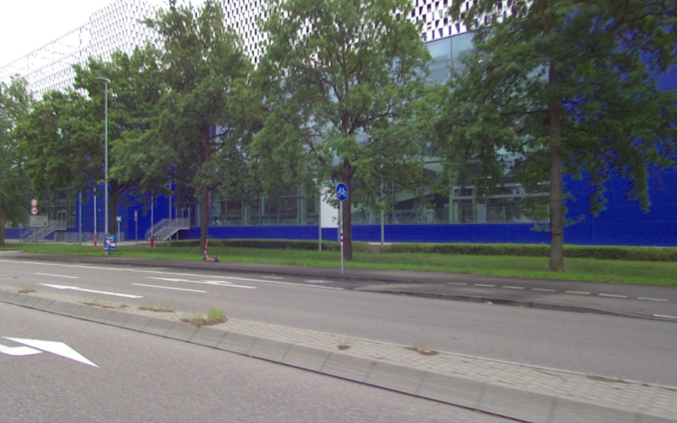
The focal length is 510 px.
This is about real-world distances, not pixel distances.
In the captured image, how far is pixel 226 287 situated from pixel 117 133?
23610mm

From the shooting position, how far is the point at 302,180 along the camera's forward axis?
92.1 ft

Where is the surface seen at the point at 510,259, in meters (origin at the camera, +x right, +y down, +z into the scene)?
(7.92, 2.19, 25.30)

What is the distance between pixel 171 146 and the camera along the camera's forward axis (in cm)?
2985

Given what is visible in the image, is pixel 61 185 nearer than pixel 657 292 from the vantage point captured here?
No

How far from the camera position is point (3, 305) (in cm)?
921

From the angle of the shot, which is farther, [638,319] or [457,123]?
[457,123]

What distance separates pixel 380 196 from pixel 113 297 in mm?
18068

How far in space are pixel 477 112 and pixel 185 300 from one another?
38.5ft

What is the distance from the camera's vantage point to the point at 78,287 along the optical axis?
13.2 metres

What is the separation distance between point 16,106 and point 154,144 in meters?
29.6

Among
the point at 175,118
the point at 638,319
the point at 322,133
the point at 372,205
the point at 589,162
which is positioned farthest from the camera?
the point at 372,205

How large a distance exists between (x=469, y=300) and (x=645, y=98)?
9144mm

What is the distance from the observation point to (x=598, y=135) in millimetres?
19758

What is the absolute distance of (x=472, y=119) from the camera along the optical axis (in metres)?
17.5

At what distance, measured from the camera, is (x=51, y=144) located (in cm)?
3044

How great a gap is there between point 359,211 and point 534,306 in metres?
17.2

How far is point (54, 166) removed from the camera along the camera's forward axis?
29.8 meters

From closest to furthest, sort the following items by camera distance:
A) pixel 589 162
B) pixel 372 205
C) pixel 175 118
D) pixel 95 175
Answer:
pixel 589 162 < pixel 175 118 < pixel 372 205 < pixel 95 175

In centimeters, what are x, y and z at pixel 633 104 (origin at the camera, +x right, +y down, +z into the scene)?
(951, -339, 1824)

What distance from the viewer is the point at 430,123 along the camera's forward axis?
20.5 meters

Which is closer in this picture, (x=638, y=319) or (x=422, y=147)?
(x=638, y=319)

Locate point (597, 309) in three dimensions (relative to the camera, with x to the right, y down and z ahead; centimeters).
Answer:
(486, 181, 1048)
